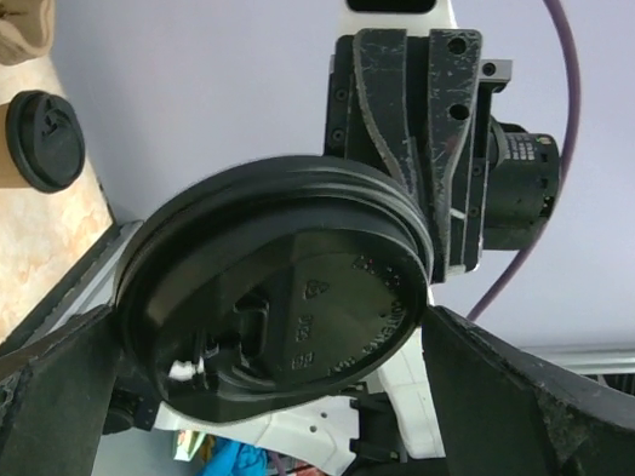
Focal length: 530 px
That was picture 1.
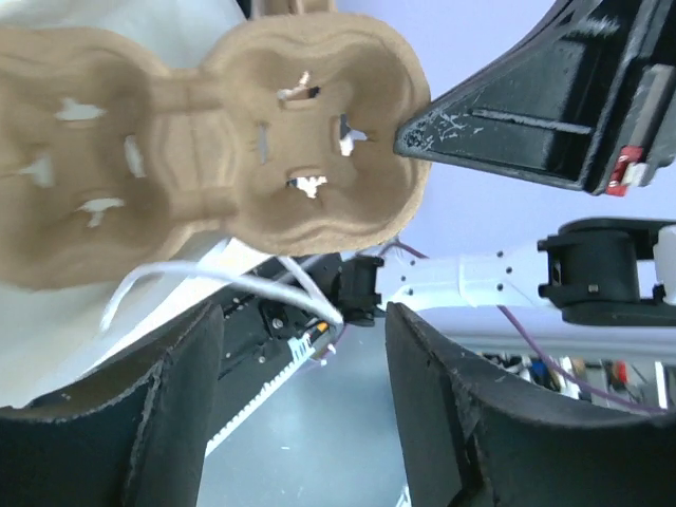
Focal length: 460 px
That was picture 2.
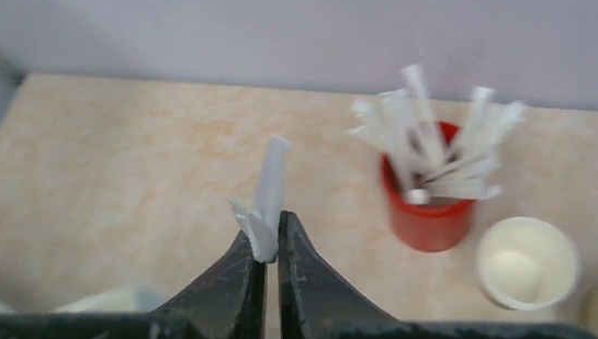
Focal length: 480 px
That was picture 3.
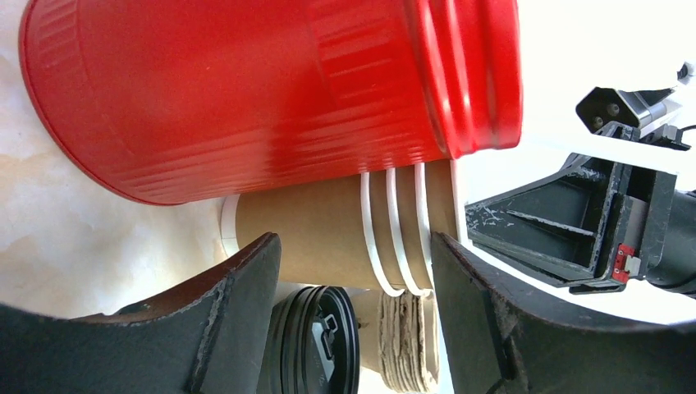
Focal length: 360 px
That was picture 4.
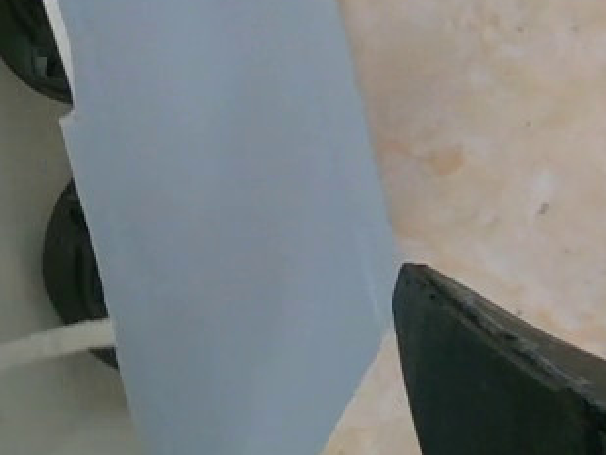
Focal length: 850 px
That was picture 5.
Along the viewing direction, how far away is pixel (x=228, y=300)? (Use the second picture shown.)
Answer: About 56.1 centimetres
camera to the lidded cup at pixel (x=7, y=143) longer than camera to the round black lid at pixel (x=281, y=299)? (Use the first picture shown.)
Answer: Yes
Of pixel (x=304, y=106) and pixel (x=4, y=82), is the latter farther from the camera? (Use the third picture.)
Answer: Yes
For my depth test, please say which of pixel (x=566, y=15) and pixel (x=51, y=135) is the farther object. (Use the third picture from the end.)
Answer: Pixel (x=51, y=135)
